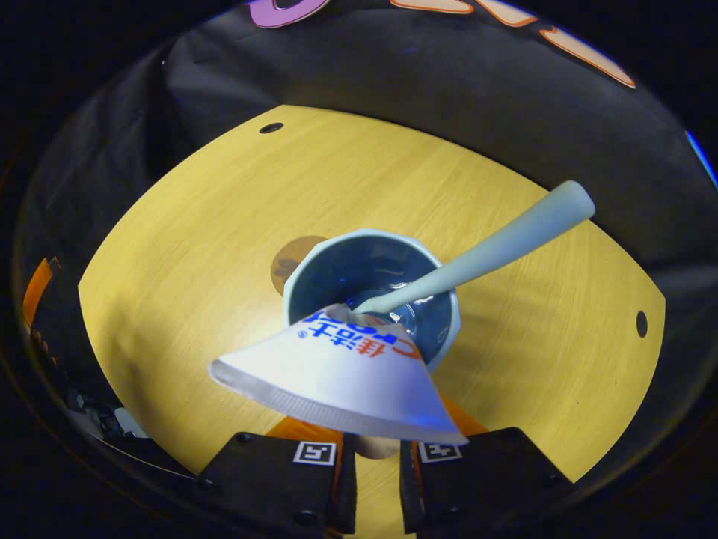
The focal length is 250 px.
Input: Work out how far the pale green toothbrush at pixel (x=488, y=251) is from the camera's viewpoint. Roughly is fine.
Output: 67 mm
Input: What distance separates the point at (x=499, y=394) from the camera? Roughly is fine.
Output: 175 mm
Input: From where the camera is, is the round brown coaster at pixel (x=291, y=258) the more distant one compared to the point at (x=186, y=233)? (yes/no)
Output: No
